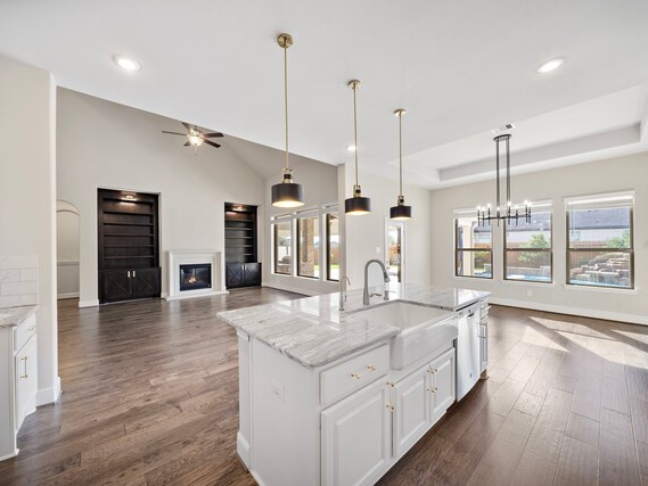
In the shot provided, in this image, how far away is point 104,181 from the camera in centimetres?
634

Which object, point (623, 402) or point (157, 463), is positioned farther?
point (623, 402)

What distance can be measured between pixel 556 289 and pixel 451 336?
480 centimetres

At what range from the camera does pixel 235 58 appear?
218 centimetres

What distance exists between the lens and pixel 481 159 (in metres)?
5.73

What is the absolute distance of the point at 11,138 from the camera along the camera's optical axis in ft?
6.99

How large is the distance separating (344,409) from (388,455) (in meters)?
0.58

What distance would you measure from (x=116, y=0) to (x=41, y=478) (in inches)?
114

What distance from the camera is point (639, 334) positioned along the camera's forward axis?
13.5 feet

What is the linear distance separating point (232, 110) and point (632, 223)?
6478 mm

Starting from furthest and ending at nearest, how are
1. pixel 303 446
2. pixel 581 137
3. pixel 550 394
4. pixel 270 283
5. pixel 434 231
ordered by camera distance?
pixel 270 283 > pixel 434 231 > pixel 581 137 > pixel 550 394 > pixel 303 446

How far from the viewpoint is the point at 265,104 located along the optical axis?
292 cm

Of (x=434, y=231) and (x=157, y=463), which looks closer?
(x=157, y=463)

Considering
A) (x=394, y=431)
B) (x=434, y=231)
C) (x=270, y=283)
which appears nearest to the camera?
(x=394, y=431)

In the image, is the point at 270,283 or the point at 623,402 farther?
the point at 270,283

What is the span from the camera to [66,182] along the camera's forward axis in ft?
19.4

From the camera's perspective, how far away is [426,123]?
3455mm

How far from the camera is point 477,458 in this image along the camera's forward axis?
181 cm

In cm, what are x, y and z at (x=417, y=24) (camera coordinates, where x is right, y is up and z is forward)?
(63, 148, 188)

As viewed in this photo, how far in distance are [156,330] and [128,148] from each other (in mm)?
4898

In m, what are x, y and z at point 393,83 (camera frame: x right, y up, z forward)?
(0.64, 1.49, 2.58)

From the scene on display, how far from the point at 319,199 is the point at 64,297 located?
7109 mm

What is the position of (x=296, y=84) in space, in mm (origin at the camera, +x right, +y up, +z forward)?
(-265, 1491, 2573)
